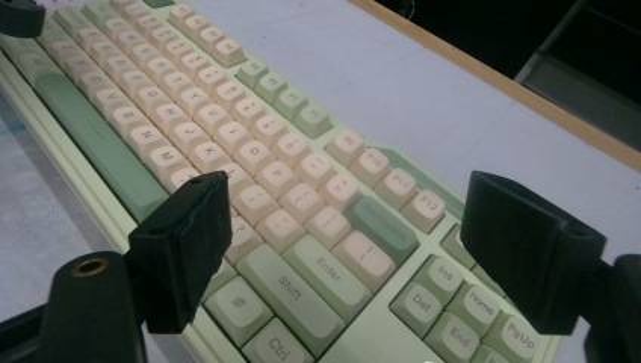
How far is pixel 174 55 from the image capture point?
21.7 cm

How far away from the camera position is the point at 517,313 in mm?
148

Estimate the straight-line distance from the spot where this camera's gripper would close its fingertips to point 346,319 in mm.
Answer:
54

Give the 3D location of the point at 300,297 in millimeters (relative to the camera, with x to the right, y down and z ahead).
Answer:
(-8, 47, 134)

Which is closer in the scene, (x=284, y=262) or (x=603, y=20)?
(x=284, y=262)

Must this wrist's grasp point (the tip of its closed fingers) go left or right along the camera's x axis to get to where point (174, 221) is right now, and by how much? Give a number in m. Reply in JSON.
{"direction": "left", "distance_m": 0.040}

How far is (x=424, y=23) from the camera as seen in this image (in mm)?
1730

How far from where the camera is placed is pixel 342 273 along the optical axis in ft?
0.472

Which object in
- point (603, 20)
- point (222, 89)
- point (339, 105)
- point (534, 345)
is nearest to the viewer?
point (534, 345)

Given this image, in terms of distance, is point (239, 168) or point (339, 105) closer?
point (239, 168)

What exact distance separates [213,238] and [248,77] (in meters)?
0.156

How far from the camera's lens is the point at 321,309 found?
0.132 metres

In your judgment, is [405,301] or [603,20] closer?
[405,301]

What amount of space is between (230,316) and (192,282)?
0.197 ft

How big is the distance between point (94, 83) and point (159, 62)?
4.1 cm

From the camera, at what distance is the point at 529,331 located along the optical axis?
140 millimetres

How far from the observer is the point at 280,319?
13.2cm

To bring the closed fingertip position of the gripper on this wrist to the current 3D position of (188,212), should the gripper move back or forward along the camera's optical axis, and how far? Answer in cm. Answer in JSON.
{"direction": "back", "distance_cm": 3.9}

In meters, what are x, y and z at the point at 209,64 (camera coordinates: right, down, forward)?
(-0.073, -0.079, 0.217)

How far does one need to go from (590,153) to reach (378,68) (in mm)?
221

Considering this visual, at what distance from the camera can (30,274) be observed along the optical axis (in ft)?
0.473

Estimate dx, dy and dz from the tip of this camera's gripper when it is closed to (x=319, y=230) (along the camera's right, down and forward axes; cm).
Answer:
(-0.9, 1.5, 4.4)

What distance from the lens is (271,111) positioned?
0.205m

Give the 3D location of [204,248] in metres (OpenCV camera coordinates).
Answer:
(-0.027, 0.016, 0.079)

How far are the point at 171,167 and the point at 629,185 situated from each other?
37.9 cm

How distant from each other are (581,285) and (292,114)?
16.5 centimetres

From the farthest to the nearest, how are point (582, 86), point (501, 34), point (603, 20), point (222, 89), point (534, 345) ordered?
point (501, 34)
point (582, 86)
point (603, 20)
point (222, 89)
point (534, 345)
